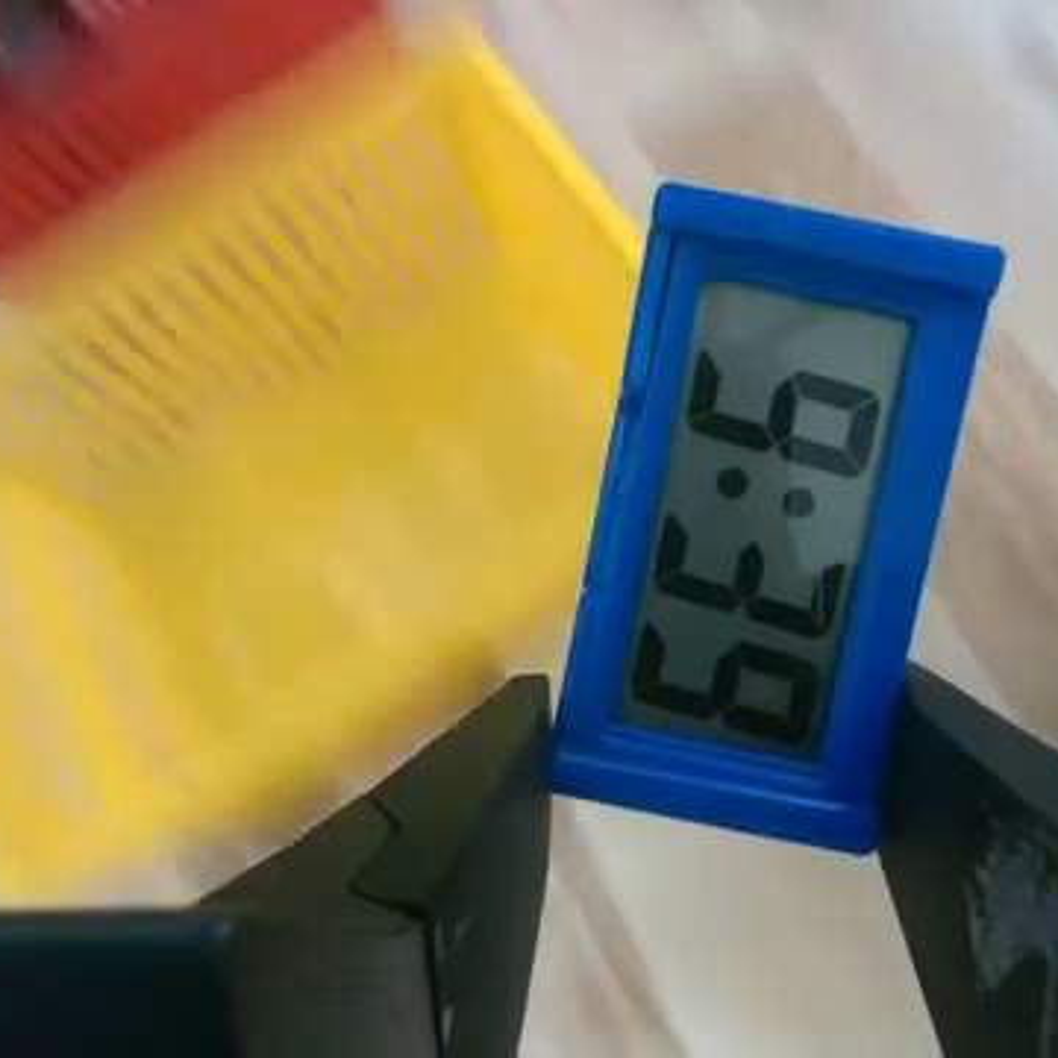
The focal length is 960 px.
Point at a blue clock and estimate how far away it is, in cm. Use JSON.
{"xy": [786, 559], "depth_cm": 9.8}
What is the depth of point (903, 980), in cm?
17.8
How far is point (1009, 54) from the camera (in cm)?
24.2
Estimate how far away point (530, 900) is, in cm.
8.7
